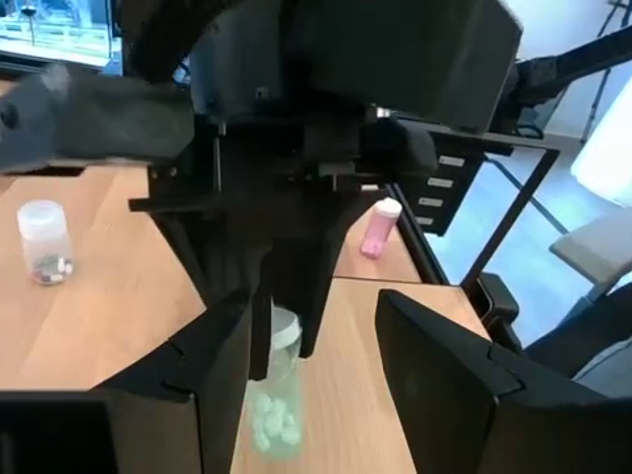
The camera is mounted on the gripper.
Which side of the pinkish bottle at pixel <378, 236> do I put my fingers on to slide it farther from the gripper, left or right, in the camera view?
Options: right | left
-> left
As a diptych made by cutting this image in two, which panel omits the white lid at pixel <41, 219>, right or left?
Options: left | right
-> right
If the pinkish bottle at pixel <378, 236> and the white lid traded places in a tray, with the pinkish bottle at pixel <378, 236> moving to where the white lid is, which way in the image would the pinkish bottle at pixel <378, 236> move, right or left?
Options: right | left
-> left
